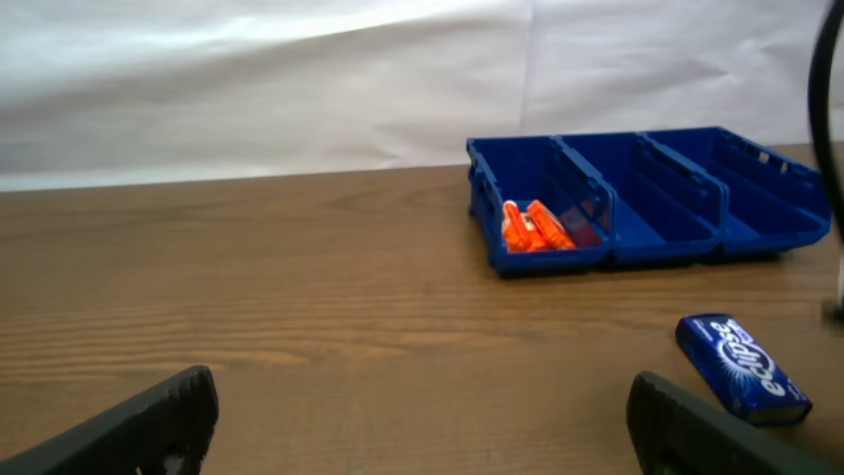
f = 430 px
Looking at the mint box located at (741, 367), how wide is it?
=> 4.4 cm
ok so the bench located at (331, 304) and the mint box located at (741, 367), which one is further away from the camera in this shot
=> the bench
